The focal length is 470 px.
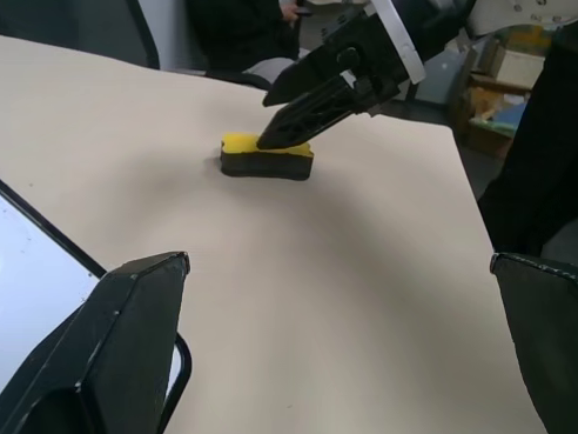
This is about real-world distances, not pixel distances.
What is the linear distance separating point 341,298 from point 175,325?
0.606 feet

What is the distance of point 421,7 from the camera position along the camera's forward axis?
0.940 ft

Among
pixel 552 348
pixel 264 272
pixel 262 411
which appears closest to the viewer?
pixel 552 348

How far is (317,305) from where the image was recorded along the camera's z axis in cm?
26.3

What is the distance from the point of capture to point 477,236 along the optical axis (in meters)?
0.344

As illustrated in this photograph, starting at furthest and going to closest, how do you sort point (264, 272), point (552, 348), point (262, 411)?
point (264, 272), point (262, 411), point (552, 348)

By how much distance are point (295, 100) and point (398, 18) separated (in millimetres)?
89

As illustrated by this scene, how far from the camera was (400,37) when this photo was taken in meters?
0.273

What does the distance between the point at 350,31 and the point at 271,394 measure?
211mm

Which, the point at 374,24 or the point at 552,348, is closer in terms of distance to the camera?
the point at 552,348

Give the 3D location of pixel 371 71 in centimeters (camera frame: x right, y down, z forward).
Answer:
(5.3, -9.3, 29.6)

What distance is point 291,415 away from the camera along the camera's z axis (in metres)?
0.204

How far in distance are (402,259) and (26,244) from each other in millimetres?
221

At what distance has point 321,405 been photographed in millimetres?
210

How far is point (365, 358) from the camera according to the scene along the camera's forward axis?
235mm

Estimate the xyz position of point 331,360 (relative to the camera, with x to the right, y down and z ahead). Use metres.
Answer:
(0.022, 0.072, 0.231)

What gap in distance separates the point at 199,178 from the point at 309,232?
10.4cm

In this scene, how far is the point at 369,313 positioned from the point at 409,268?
55mm

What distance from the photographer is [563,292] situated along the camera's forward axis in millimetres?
74

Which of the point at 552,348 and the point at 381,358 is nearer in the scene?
the point at 552,348

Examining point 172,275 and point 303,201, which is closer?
point 172,275

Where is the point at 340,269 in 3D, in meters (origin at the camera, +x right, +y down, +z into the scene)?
(0.032, 0.034, 0.292)

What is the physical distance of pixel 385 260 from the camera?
0.306m
